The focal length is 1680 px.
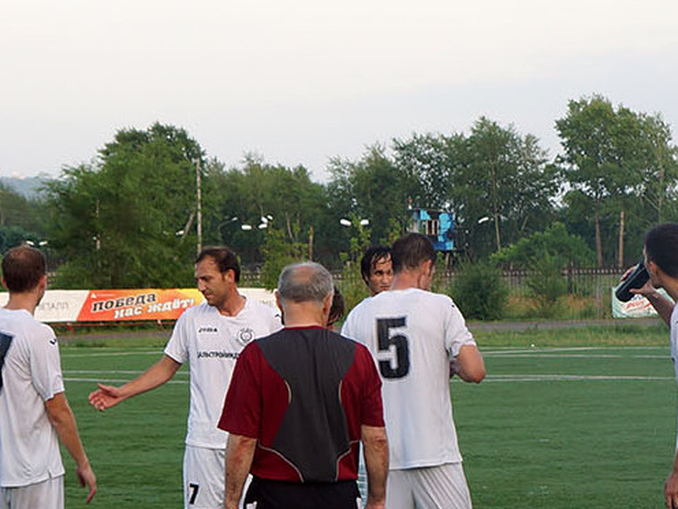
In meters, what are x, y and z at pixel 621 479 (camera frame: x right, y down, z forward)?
(2.68, 2.13, 15.74)

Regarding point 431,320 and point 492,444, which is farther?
point 492,444

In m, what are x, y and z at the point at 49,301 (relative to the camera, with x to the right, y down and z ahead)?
(-9.20, 1.53, 54.79)

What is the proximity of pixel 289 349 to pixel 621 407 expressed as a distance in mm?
18332

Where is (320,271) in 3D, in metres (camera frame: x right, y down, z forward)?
(-0.07, 0.07, 6.54)

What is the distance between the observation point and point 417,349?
7752mm

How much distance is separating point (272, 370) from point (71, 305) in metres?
50.8

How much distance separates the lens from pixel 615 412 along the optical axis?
76.4ft

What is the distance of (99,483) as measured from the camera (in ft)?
54.0

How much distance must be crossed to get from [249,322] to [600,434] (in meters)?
11.9

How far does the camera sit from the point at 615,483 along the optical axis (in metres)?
15.4

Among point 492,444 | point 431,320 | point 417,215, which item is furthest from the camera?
point 417,215

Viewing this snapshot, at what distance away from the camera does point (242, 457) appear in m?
6.43

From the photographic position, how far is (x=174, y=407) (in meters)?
25.6

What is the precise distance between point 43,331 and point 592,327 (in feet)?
156

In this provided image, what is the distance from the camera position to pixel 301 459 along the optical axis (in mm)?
6364

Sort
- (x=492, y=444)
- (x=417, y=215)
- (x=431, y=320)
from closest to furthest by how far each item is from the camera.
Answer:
(x=431, y=320), (x=492, y=444), (x=417, y=215)

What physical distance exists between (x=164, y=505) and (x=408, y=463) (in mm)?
7526

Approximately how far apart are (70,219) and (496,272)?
17.6 metres

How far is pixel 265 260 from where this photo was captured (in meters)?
68.3

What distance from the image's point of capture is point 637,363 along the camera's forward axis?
36.3m
